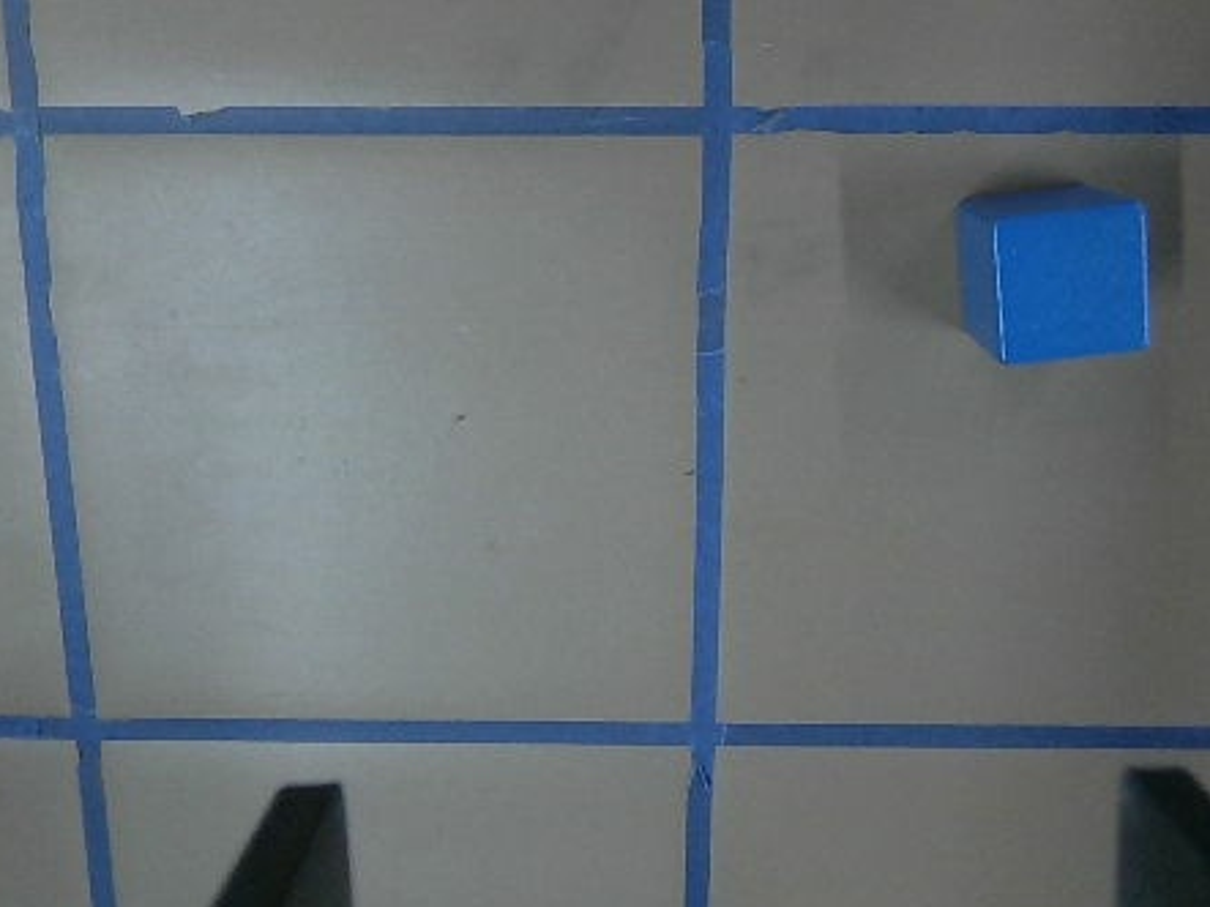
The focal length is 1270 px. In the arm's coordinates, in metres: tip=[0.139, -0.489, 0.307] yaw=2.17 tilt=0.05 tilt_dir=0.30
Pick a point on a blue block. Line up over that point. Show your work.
Blue block: pixel (1052, 258)
Spot straight below the gripper: (678, 367)
Error right in the image ≈ 0.120 m
Error up in the image ≈ 0.043 m
Image right, in the arm's axes = (cos(yaw), sin(yaw)) = (cos(2.17), sin(2.17)) = (-0.564, 0.826)
Image up, in the arm's axes = (-sin(yaw), cos(yaw)) = (-0.826, -0.564)
Move = error right · image right + error up · image up = 0.120 · (-0.564, 0.826) + 0.043 · (-0.826, -0.564) = (-0.103, 0.075) m
Goal = tip + move = (0.139, -0.489) + (-0.103, 0.075) = (0.036, -0.414) m
Length of the move = √((-0.103)² + 0.075²) = 0.127 m
Lined up before the move (within 0.02 m)? 0.127 ≥ 0.02, so no
